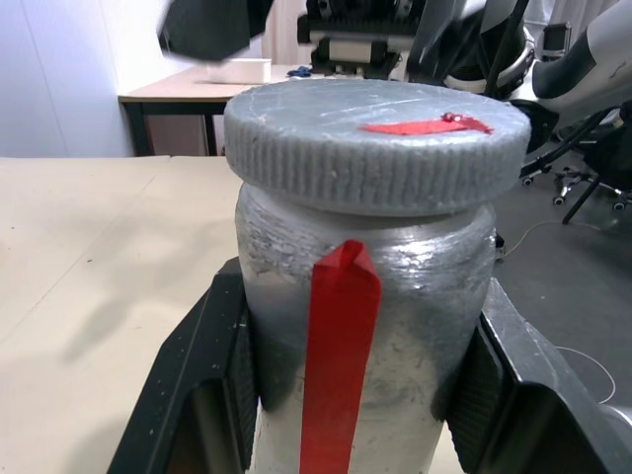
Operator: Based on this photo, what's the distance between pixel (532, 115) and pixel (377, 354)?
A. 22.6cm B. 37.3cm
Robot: B
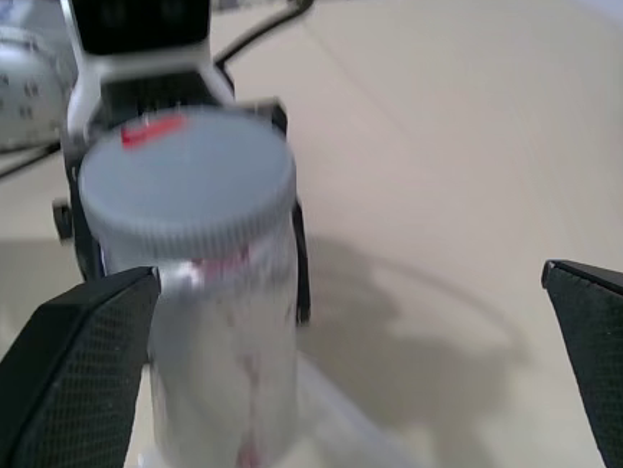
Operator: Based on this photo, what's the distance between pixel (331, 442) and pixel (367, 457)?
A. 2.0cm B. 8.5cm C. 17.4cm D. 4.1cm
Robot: A
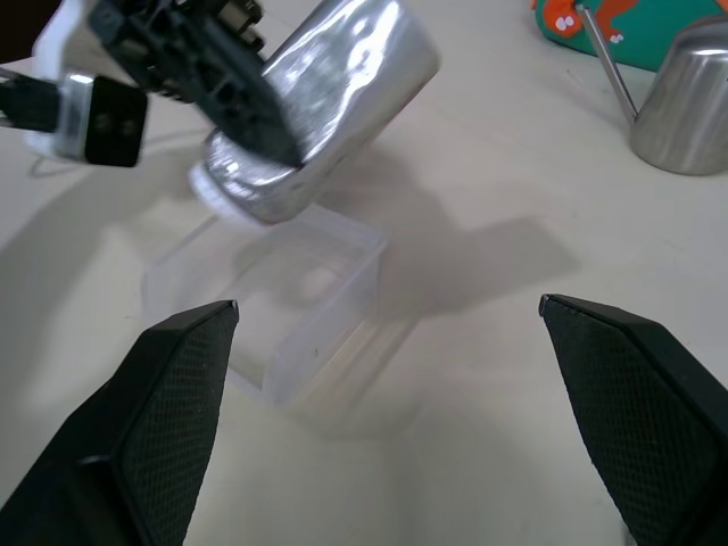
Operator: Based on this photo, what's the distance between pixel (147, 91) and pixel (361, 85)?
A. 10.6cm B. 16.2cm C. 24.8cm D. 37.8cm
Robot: A
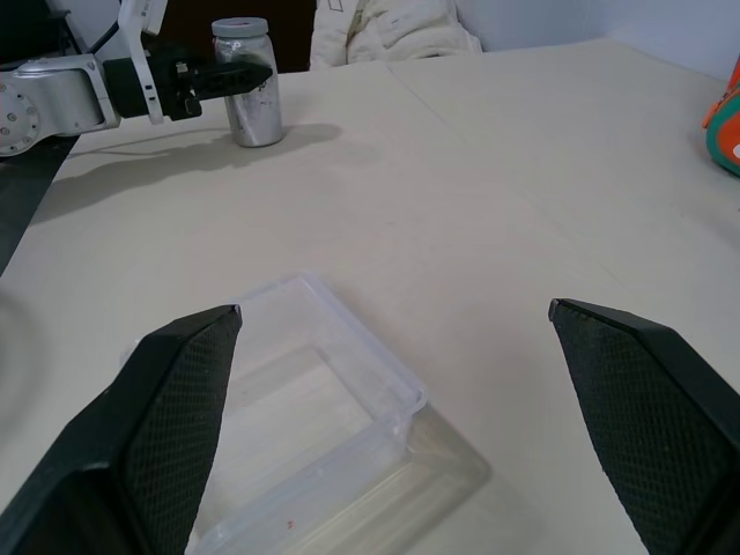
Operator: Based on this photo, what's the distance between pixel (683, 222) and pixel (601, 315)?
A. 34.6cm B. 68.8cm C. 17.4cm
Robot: A
